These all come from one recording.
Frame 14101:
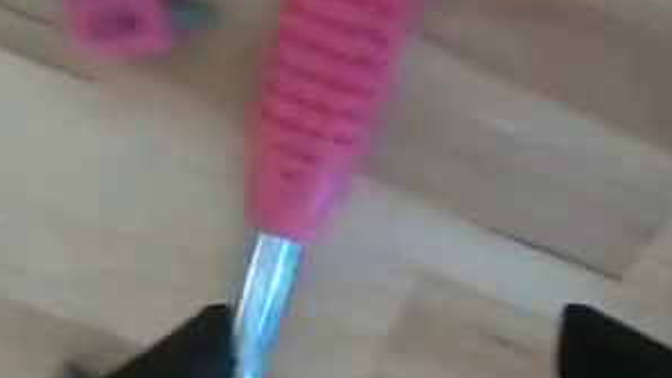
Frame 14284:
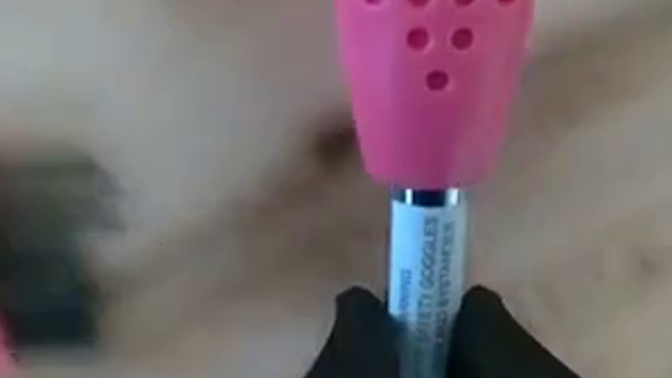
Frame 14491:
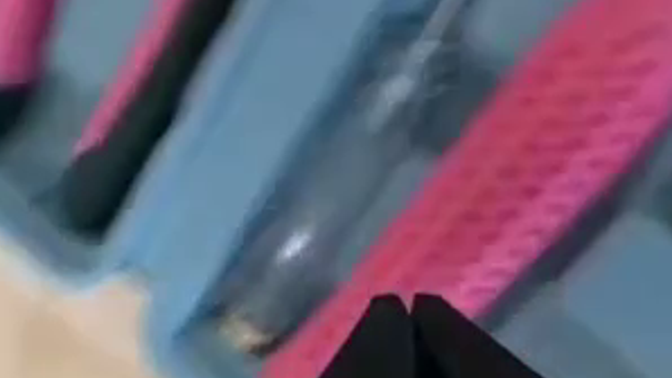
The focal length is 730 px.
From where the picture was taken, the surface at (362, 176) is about 6 in away.
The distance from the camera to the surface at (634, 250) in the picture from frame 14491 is 5 in.
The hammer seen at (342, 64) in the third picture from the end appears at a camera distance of 5 in.
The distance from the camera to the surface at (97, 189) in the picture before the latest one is 4 in.
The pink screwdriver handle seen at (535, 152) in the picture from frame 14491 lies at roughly 5 in from the camera.
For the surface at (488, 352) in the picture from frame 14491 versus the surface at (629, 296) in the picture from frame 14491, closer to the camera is the surface at (488, 352) in the picture from frame 14491.
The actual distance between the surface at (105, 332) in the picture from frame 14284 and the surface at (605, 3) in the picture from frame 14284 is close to 3 in.
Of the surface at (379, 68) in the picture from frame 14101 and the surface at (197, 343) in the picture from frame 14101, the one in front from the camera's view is the surface at (197, 343) in the picture from frame 14101.
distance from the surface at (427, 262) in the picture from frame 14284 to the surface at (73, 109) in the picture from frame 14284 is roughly 2 in
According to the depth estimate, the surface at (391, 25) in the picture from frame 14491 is 5 in from the camera.
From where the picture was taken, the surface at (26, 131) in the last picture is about 7 in away.
